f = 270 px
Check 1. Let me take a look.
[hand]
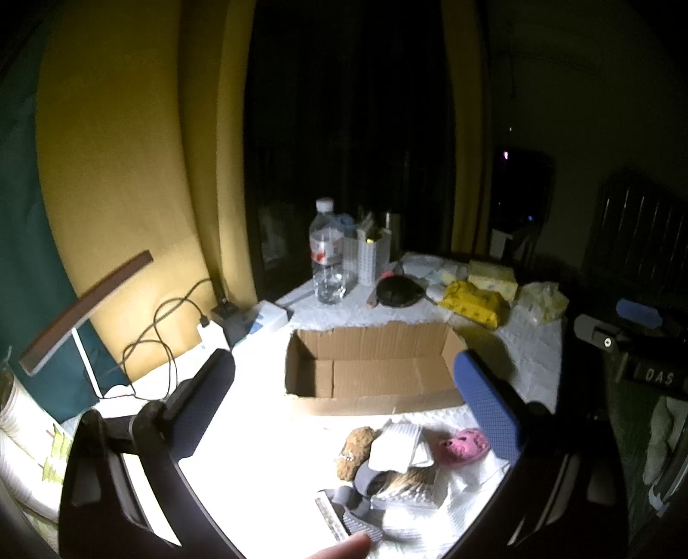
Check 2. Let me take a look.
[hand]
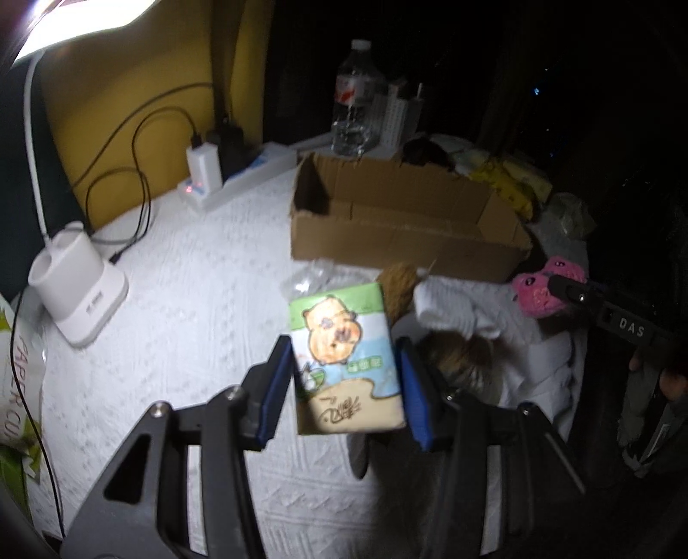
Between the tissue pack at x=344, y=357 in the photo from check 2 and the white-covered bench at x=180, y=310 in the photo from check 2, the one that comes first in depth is the tissue pack.
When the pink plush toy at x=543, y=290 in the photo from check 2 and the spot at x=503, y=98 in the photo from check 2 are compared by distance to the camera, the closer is the pink plush toy at x=543, y=290 in the photo from check 2.
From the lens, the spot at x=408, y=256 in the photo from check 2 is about 10.1 inches away.
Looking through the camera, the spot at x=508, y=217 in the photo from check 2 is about 11.3 inches away.
